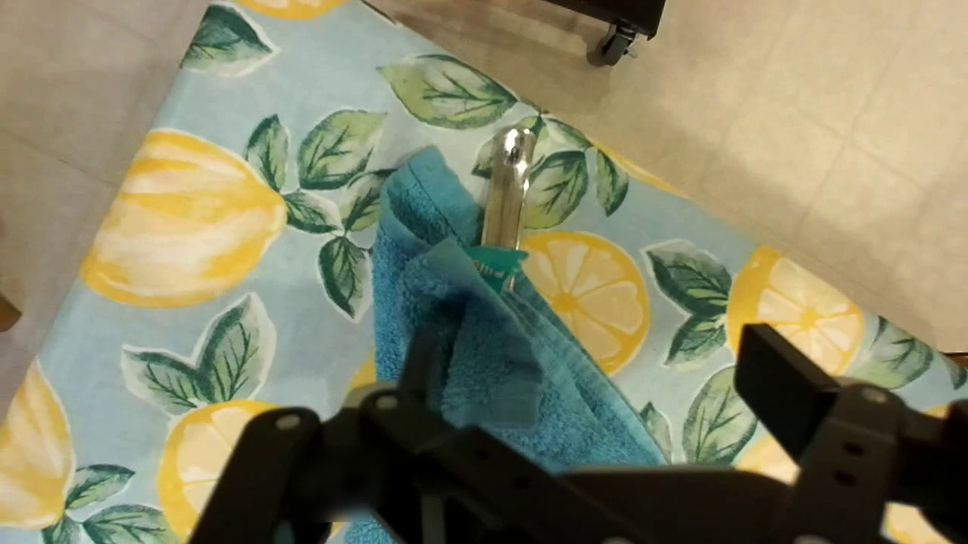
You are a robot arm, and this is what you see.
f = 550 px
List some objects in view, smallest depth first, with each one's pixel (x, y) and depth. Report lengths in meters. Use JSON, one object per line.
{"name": "lemon print tablecloth", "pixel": [225, 281], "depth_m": 0.223}
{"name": "silver metal utensil", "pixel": [513, 158], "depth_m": 0.229}

